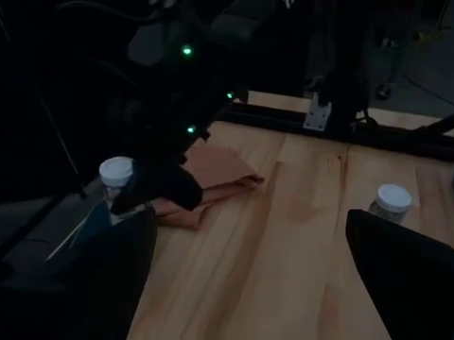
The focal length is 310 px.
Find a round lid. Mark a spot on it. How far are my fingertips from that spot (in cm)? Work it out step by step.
Where the fingertips would meet: pixel (254, 226), depth ≈ 11.0 cm
Round lid: pixel (392, 195), depth ≈ 42.9 cm
Ahead = object depth − fingertip depth = 42.9 − 11.0 = 31.9 cm
Right of the fingertips ≈ 22.5 cm
Down from the fingertips ≈ 1.2 cm
Straight-line distance = √(ahead² + right² + down²) = √(31.9² + 22.5² + 1.2²) = 39.1 cm
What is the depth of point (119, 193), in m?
0.357
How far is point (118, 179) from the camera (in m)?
0.350
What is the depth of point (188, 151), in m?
0.671
